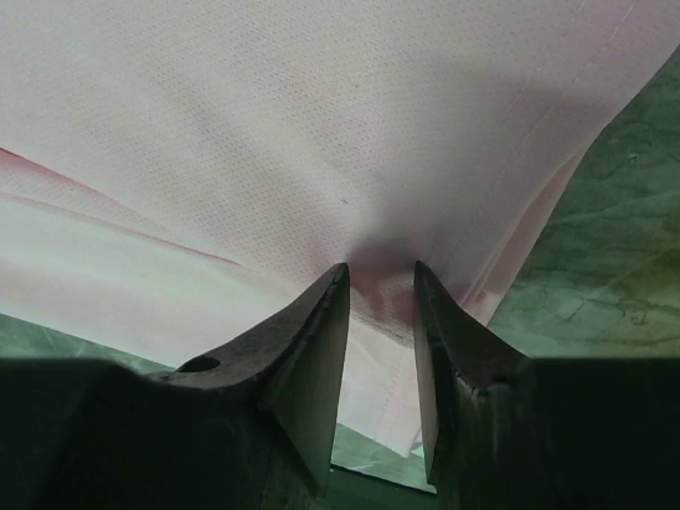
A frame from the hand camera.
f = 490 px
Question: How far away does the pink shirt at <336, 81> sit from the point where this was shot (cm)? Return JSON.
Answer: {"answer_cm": 11.9}

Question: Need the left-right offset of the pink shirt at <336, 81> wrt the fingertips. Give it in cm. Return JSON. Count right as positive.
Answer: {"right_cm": -1.0}

